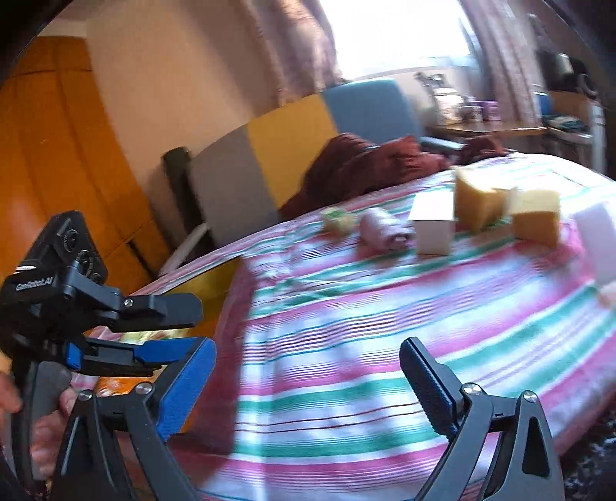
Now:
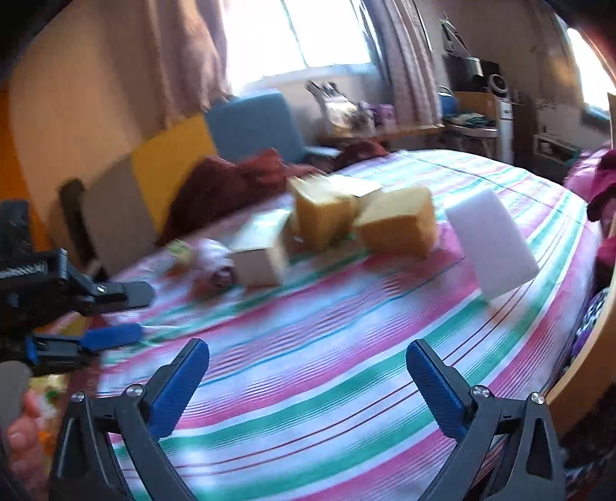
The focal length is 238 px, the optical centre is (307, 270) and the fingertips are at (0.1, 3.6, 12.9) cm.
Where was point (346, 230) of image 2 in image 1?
[494, 218]
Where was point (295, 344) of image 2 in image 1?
[476, 302]
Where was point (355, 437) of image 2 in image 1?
[528, 372]
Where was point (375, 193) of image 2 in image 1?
[514, 189]
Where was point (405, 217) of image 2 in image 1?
[547, 213]
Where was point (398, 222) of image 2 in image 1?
[541, 217]
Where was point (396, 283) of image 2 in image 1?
[539, 265]
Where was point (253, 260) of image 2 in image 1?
[431, 230]
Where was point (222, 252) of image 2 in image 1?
[395, 220]
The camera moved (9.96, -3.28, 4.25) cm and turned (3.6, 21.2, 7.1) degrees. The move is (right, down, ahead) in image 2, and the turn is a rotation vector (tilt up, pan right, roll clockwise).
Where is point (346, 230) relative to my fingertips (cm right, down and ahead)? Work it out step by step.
Same point in image 1: (494, 218)
Lens distortion: too large to triangulate
Estimated depth ≈ 29.2 cm
Right of the camera = (x - centre x) · depth / focal length = (346 - 307) · 29.2 / 238 = 4.8 cm
Down from the camera = (y - centre y) · depth / focal length = (230 - 270) · 29.2 / 238 = -4.9 cm
Offset = (right, down, depth) - fingertips = (4.8, -4.9, 29.2) - (0.1, 3.6, 12.9) = (4.7, -8.5, 16.3) cm
Between the fingers? no
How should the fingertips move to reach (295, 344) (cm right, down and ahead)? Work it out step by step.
Same point in image 1: (476, 302)
Lens distortion: too large to triangulate
Estimated depth ≈ 18.8 cm
Right of the camera ≈ -1.0 cm
Down from the camera ≈ 6.1 cm
Offset = (right, down, depth) - fingertips = (-1.0, 6.1, 18.8) - (0.1, 3.6, 12.9) = (-1.1, 2.5, 5.9) cm
Between the fingers? no
